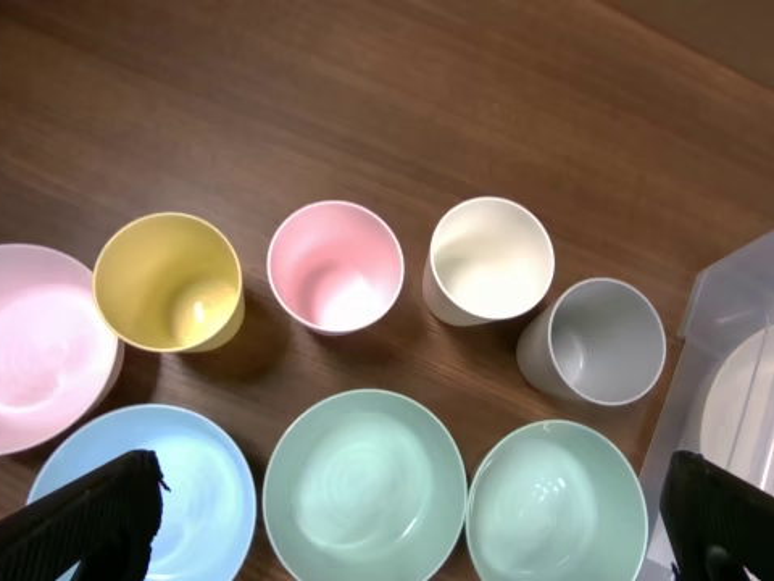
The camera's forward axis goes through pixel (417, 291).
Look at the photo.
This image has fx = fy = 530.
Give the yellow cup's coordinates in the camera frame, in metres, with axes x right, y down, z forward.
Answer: (-0.160, -0.012, 0.338)
